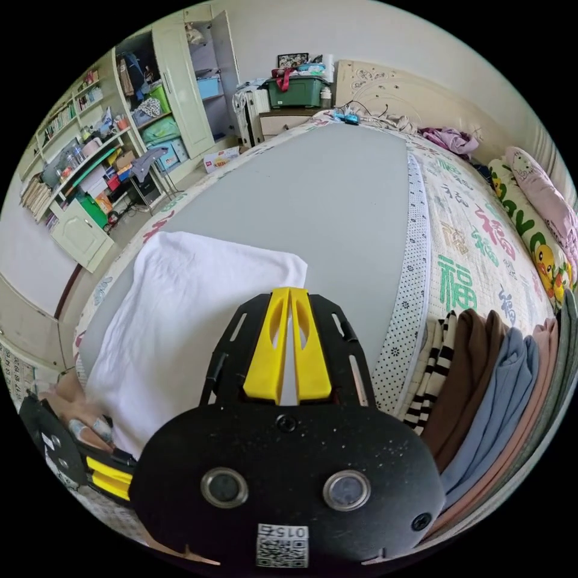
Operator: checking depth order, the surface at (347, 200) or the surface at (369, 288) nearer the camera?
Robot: Looking at the surface at (347, 200) and the surface at (369, 288), the camera sits closer to the surface at (369, 288).
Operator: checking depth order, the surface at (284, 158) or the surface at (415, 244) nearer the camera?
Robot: Looking at the surface at (284, 158) and the surface at (415, 244), the camera sits closer to the surface at (415, 244).
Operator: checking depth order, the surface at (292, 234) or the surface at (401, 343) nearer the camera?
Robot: Looking at the surface at (292, 234) and the surface at (401, 343), the camera sits closer to the surface at (401, 343).
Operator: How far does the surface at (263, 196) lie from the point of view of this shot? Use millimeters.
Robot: The depth of the surface at (263, 196) is 392 millimetres.
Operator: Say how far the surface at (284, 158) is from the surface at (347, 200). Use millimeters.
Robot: The surface at (347, 200) lies at a distance from the surface at (284, 158) of about 356 millimetres.
